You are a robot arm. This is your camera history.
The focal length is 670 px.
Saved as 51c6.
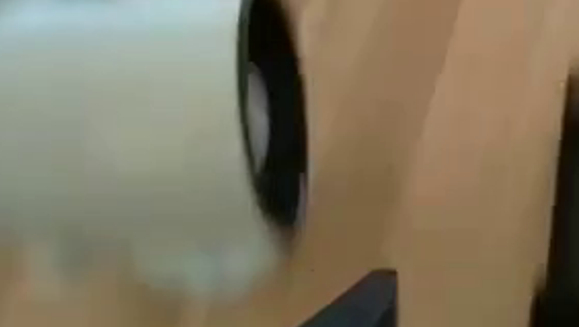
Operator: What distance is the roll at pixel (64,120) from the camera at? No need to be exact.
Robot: 24 centimeters
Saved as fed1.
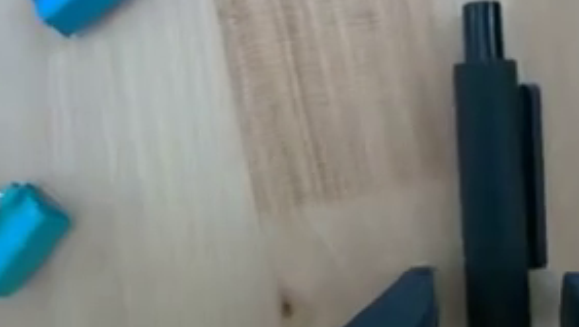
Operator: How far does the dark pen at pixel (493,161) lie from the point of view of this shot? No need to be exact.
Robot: 9 centimeters
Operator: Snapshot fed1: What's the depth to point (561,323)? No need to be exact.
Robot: 10 centimeters
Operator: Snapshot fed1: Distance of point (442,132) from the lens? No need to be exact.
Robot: 9 centimeters
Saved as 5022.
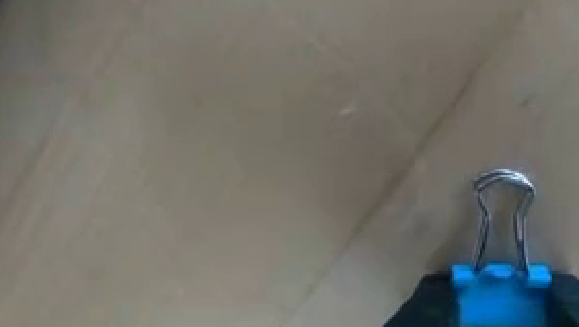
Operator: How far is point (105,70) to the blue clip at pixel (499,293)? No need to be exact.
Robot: 7 centimeters
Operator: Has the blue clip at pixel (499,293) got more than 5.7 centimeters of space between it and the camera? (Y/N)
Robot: Y
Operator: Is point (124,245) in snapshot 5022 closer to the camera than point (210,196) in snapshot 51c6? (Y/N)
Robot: Y
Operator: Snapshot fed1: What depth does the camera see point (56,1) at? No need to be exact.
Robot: 10 centimeters
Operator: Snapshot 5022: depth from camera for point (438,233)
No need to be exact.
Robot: 10 centimeters
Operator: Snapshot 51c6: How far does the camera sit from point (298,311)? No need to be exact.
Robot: 34 centimeters
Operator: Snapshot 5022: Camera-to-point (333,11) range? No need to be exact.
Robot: 9 centimeters
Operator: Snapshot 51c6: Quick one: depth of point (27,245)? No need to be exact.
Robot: 27 centimeters
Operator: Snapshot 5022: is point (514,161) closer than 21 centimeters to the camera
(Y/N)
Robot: Y
